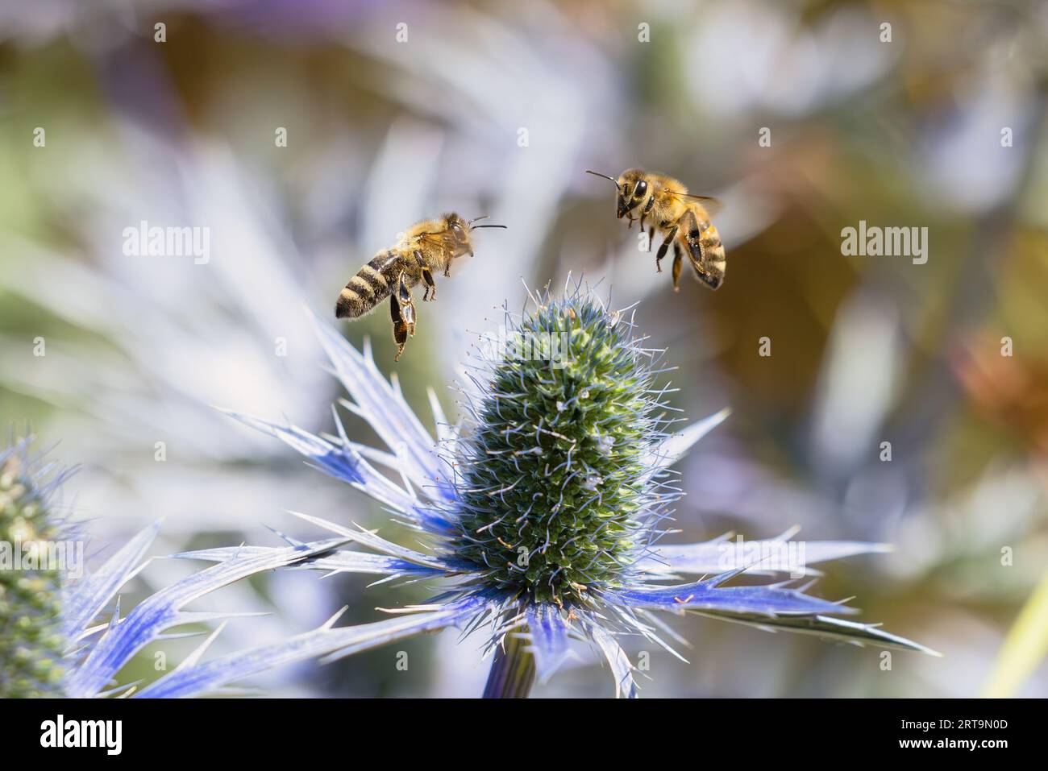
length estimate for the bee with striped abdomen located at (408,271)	0.6 inches
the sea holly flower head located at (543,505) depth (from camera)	3.2 inches
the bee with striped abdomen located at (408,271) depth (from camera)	3.7 inches
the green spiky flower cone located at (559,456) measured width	0.5 inches
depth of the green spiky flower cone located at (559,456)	3.2 inches
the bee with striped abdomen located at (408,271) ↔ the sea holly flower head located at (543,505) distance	1.0 inches
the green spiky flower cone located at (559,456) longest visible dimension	0.9 inches
